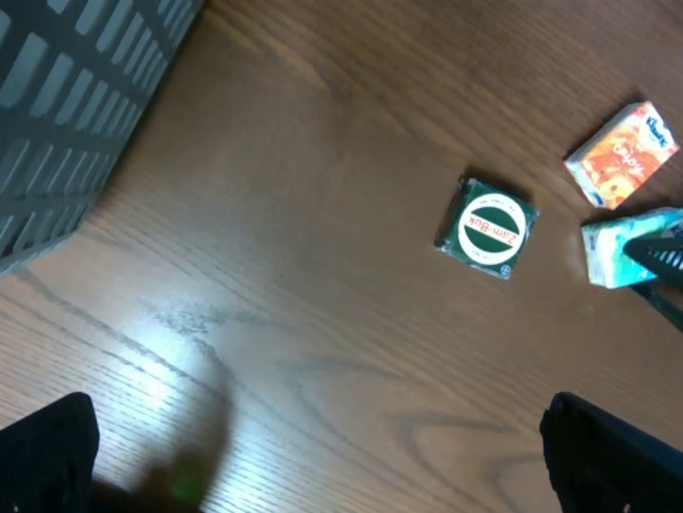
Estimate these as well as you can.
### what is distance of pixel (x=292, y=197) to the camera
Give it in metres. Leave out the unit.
0.371

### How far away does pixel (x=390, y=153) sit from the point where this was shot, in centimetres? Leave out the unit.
37.7

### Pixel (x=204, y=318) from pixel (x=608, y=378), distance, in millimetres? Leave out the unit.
365

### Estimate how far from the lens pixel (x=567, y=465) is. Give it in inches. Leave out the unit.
3.5

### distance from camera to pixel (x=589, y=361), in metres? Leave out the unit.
0.426

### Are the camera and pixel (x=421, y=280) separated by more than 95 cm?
No

